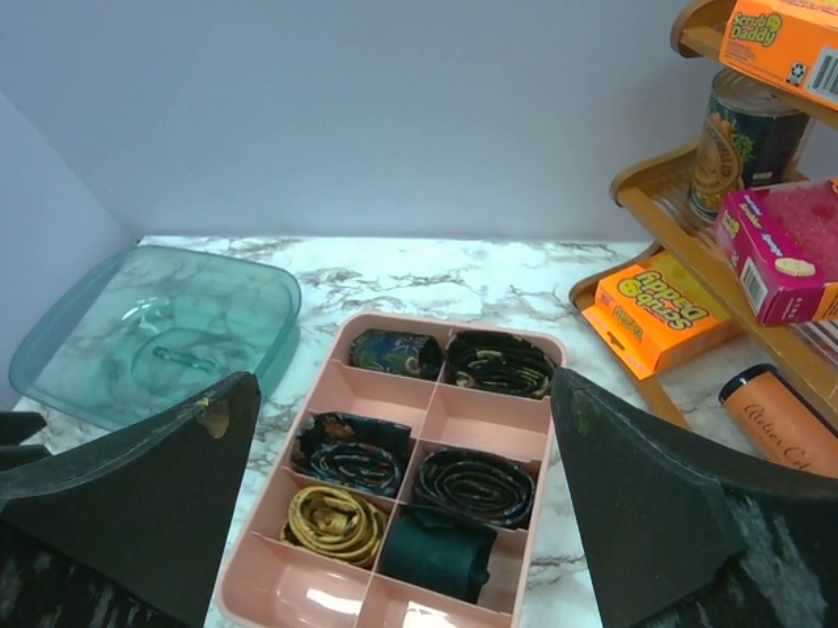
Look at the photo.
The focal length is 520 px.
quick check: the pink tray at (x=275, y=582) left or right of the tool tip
left

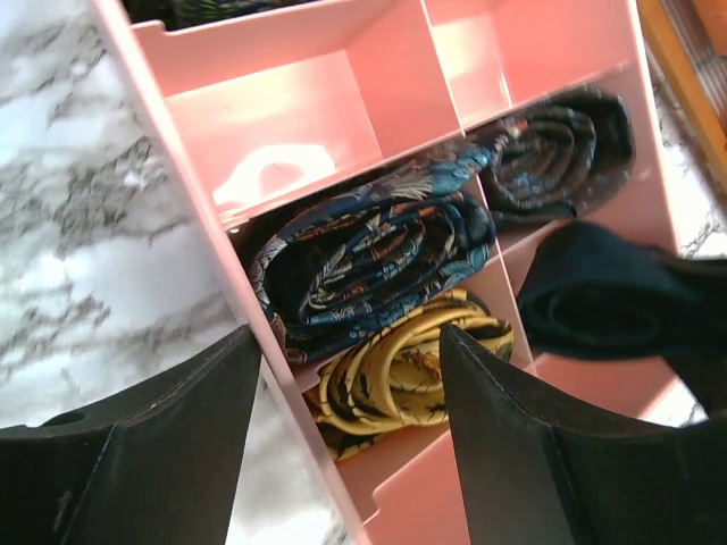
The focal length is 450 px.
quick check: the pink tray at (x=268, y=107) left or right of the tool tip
left

